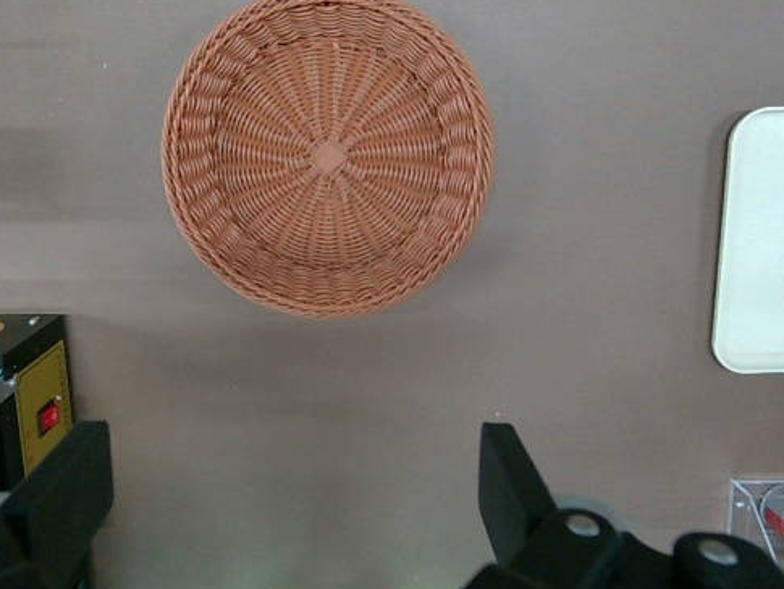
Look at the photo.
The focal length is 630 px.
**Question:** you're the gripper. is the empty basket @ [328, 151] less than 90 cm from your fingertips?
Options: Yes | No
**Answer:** Yes

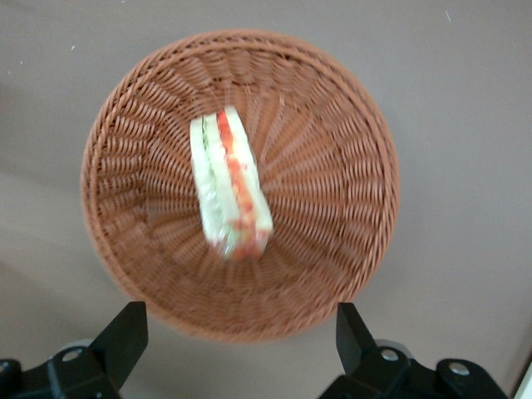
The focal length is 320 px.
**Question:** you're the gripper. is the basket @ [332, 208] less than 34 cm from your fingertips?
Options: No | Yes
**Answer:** Yes

